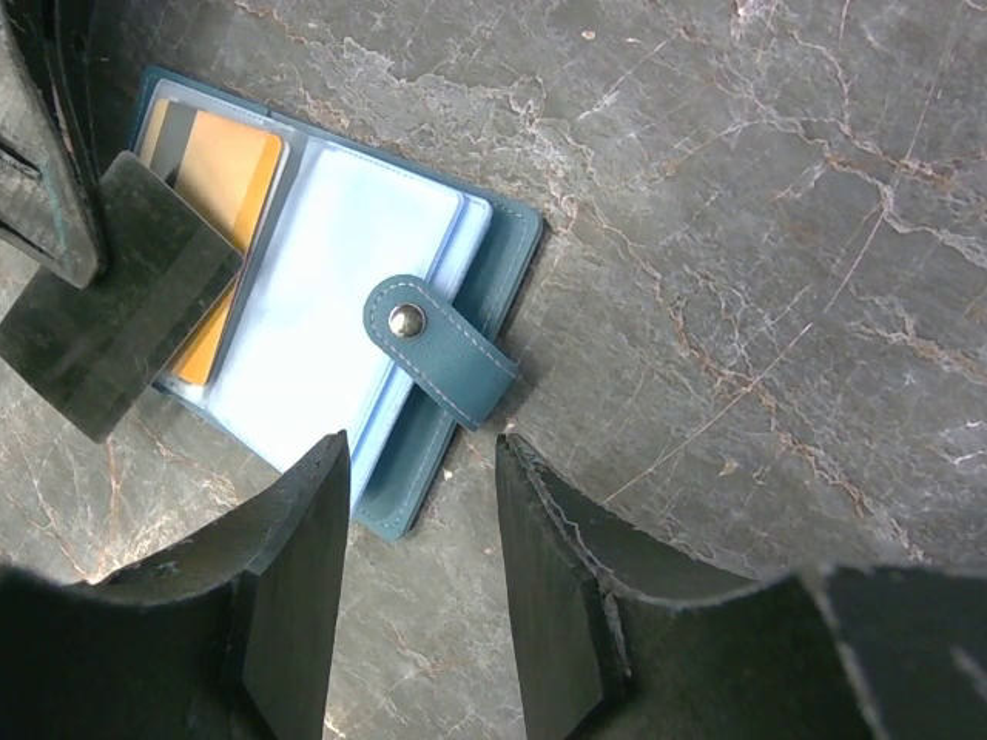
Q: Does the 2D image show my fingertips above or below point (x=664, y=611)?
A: In the 2D image, the fingertips are above point (x=664, y=611).
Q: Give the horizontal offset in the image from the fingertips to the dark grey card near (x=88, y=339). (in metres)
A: Probably 0.112 m to the left.
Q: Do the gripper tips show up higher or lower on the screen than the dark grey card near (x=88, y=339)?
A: The gripper tips are lower in the photo.
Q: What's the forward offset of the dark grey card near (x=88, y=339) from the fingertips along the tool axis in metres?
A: Approx. 0.066 m.
